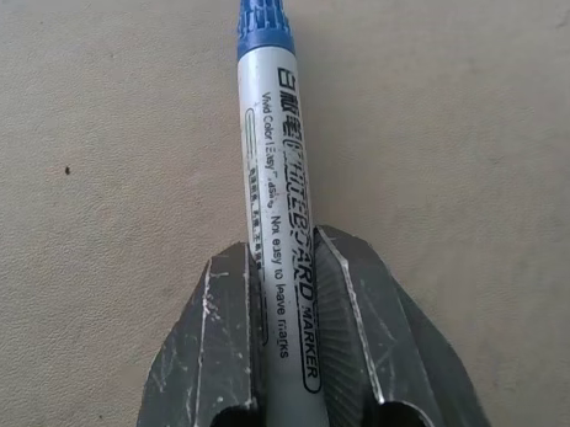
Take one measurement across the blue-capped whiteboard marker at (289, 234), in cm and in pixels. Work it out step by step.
Physical span ≈ 1.3 cm
Edges: (249, 237), (312, 233)
Span in the image = √((312 - 249)² + (237 - 233)²) = 63 px
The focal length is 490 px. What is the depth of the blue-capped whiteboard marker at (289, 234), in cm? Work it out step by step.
Distance from the camera = focal length · physical span / span in the image = 490 · 1.3 / 63 = 10.1 cm
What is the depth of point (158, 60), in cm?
13.2
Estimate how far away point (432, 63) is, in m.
0.133
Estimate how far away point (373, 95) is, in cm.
12.7
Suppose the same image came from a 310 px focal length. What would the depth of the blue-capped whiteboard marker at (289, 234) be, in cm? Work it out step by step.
Distance from the camera = focal length · physical span / span in the image = 310 · 1.3 / 63 = 6.4 cm
